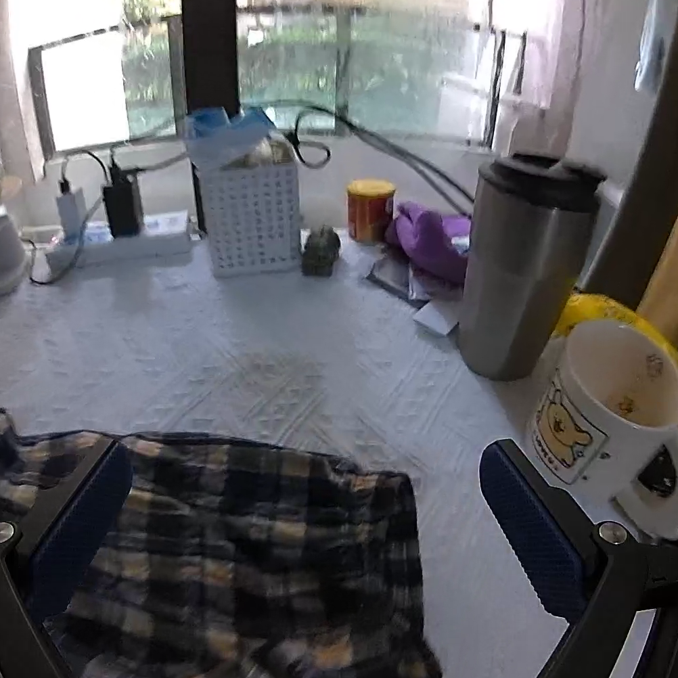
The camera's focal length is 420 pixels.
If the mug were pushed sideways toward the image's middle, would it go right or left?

Left.

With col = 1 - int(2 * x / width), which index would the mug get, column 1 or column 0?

Column 0.

